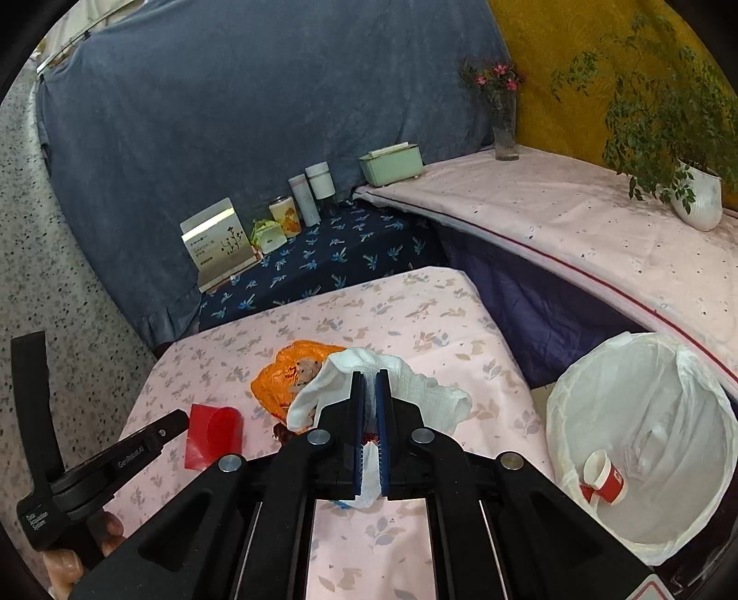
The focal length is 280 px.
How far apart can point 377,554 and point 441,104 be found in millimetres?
1279

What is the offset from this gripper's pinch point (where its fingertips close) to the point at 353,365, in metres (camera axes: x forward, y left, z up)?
(0.005, 0.010, 0.010)

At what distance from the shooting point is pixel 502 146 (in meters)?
0.88

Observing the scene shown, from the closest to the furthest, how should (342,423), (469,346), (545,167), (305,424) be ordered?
(342,423) → (305,424) → (469,346) → (545,167)

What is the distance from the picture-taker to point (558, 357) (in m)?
0.64

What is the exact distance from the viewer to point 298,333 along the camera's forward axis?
444mm

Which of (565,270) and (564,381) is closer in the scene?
(564,381)

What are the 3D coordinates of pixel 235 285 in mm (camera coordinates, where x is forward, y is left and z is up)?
(767, 395, 72)

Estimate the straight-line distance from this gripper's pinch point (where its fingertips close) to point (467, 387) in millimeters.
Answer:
190

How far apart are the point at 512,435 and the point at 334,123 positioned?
103.4cm

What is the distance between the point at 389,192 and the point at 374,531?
0.82m

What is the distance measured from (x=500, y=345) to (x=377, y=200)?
68.7cm

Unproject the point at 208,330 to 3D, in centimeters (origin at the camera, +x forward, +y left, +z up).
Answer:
(56.6, 36.3, -4.5)

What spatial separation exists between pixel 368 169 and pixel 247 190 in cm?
42.6

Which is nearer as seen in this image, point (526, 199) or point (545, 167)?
point (526, 199)

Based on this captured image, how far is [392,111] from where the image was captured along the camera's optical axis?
2.895 ft

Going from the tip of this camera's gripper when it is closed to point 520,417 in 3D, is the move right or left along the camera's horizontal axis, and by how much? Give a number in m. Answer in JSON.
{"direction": "right", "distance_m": 0.142}

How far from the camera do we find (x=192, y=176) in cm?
74.7

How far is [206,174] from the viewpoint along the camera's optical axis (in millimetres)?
772

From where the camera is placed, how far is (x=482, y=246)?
2.382 feet

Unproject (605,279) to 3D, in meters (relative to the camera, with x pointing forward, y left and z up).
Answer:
(0.294, -0.323, 0.042)

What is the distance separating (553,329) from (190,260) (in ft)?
3.78

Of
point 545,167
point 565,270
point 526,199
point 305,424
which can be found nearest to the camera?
point 305,424

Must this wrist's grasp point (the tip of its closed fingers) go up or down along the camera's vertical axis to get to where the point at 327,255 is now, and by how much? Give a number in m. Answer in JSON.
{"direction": "up", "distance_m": 0.182}

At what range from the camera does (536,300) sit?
0.63 metres

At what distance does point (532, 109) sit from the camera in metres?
0.78

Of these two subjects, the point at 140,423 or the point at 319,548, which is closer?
the point at 319,548
